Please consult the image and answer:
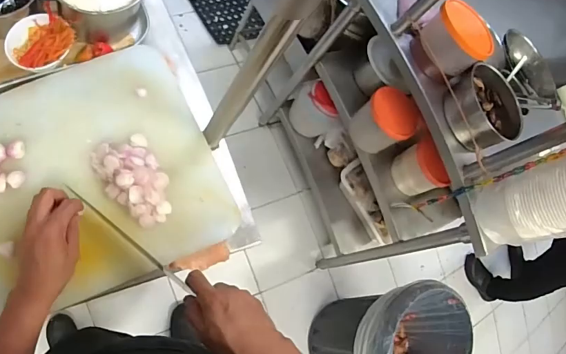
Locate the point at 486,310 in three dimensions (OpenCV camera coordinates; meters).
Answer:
(0.999, 0.544, 1.757)

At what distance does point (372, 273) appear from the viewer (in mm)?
1614

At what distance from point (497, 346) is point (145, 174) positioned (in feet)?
6.187

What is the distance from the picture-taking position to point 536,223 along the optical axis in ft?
2.304

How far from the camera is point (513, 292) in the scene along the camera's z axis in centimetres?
184.7

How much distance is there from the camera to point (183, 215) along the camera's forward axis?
1.902 ft

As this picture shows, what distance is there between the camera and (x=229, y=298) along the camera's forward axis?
472 millimetres

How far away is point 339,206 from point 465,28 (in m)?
0.819

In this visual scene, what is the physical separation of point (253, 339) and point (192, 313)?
0.278ft

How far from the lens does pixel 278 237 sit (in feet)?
5.242

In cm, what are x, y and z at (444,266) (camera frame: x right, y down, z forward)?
(74.5, 35.6, 178.2)

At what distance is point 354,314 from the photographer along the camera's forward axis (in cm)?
128.1

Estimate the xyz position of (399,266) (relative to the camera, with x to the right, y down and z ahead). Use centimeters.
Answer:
(50.2, 34.6, 170.0)

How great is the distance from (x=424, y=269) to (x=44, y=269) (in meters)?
1.614

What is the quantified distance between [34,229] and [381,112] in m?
0.841

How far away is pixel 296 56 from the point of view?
1296mm

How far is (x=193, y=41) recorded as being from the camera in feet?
5.367
